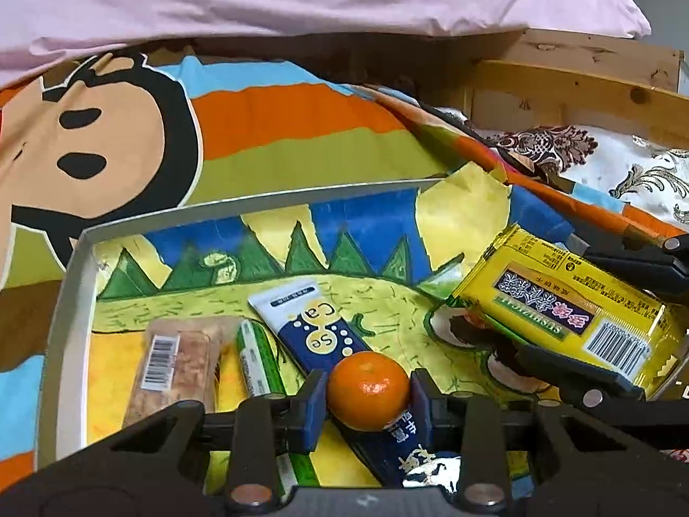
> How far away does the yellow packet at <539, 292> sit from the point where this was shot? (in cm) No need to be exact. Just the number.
17
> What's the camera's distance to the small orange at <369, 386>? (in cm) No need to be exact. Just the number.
14
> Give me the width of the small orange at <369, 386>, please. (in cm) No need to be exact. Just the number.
3
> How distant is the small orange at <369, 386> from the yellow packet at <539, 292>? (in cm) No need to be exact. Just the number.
9
